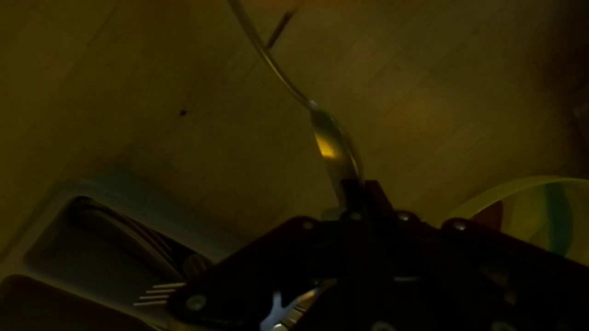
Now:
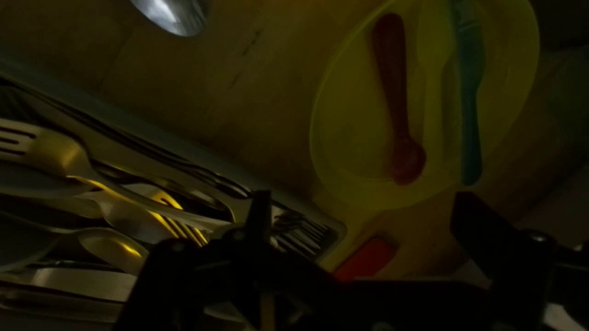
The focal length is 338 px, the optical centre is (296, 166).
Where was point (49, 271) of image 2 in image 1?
out of view
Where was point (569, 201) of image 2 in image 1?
out of view
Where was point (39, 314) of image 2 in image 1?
out of view
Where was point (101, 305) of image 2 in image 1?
out of view
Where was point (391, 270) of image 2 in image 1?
out of view
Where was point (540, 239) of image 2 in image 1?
on the gripper
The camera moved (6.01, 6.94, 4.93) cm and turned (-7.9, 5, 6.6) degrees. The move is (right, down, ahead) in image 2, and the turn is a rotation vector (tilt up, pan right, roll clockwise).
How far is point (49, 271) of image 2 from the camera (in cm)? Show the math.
Same point in image 1: out of view, so can't triangulate
Depth by eye: about 22.3 cm
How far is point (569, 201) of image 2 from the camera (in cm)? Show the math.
Same point in image 1: out of view, so can't triangulate
Depth by eye: about 38.3 cm
